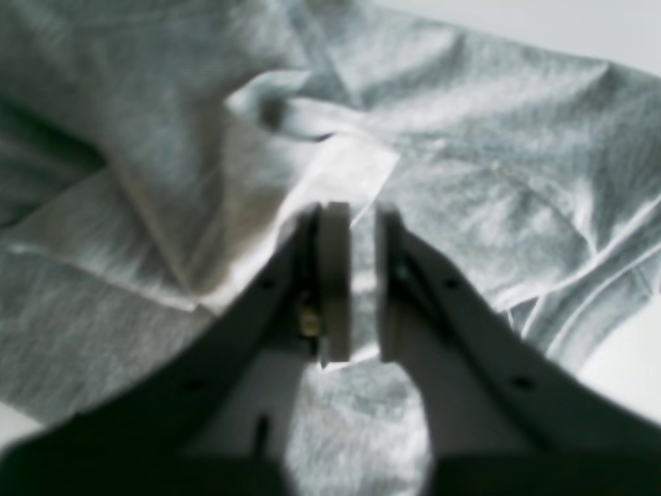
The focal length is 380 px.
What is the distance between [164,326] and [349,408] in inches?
3.27

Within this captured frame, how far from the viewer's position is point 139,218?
0.472 feet

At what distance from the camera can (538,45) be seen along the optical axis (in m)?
0.16

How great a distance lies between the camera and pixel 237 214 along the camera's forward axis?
136 mm

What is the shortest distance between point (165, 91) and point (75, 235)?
2.43 inches

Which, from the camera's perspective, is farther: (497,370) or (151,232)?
(151,232)

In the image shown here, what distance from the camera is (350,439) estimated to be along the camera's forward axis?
16.3cm

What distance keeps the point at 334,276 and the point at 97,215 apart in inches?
4.05

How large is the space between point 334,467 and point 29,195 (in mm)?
170

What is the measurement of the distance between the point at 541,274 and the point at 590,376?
0.07m

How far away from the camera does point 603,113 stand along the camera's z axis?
160 millimetres

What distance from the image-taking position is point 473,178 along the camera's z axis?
5.64 inches

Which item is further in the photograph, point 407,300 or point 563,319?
point 563,319

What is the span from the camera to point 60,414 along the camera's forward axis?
16.6 cm

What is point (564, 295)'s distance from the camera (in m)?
0.16

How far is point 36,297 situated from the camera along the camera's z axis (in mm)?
165

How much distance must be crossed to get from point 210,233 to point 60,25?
10.4 cm

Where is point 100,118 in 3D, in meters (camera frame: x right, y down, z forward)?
(-0.082, -0.046, 0.141)

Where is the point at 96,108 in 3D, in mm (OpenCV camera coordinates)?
(-83, -50, 141)

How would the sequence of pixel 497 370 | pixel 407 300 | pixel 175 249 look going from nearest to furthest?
pixel 497 370, pixel 407 300, pixel 175 249

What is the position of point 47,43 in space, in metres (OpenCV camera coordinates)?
(-0.108, -0.078, 0.152)

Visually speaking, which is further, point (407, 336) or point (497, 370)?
point (407, 336)

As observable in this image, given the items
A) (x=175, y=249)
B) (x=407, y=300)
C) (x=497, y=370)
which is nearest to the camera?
(x=497, y=370)
